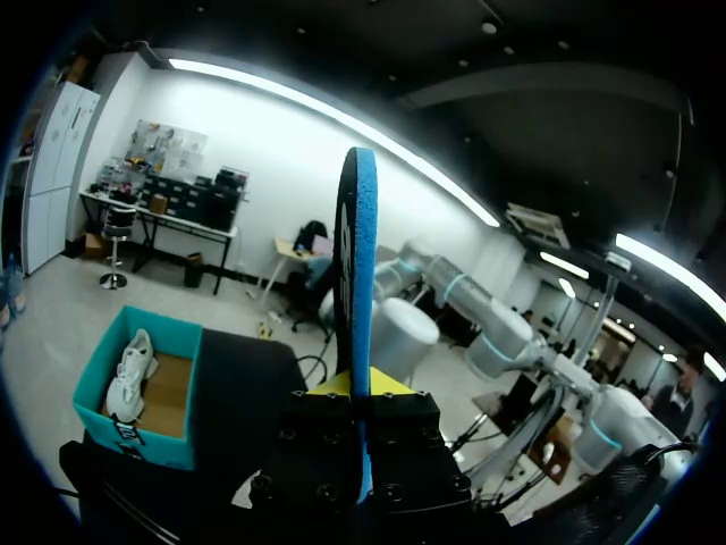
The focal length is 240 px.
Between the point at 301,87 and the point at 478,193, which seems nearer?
the point at 301,87

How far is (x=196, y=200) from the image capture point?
6.537 ft

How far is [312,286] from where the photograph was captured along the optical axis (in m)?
2.521

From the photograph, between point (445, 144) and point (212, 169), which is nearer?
point (212, 169)

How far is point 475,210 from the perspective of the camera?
152.16 inches

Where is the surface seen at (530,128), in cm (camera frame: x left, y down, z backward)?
(-194.1, -174.3, -187.6)

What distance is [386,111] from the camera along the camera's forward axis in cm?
252.6

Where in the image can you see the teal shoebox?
(103, 426)

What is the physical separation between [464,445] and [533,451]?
1.179 meters

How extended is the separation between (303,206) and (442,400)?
289.6cm

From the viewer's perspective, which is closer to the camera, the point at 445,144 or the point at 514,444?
the point at 514,444

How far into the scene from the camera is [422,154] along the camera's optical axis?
9.252 feet

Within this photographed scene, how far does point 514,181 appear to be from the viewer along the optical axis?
334.1cm

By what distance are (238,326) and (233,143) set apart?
2071mm

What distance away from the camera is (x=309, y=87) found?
194.6 cm

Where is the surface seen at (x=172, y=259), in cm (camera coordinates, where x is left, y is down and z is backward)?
(247.6, -24.7, -238.2)

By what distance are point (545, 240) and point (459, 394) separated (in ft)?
9.903

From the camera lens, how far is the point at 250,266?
292.5 cm
